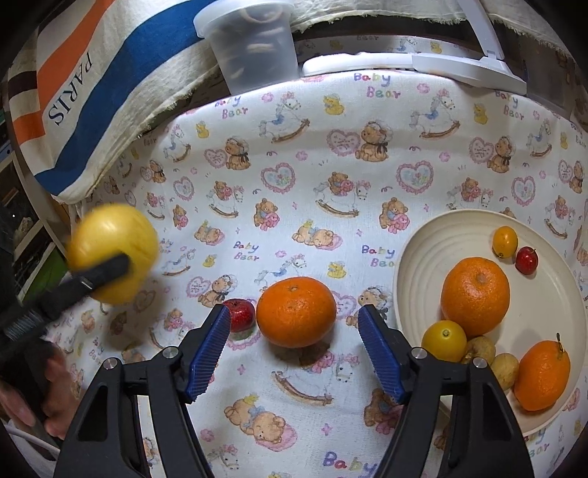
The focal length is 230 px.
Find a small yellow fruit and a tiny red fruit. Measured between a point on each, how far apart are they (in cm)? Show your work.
Small yellow fruit: at (444, 339), depth ≈ 9.2 cm
Tiny red fruit: at (241, 309), depth ≈ 15.2 cm
Difference across the image ≈ 11.5 cm
Depth difference = 15.2 − 9.2 = 6.0 cm
Total distance = √(difference across the image² + depth difference²) = √(11.5² + 6.0²) = 13.0 cm
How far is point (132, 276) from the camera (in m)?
0.131
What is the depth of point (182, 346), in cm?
7.6
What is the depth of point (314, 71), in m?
0.170
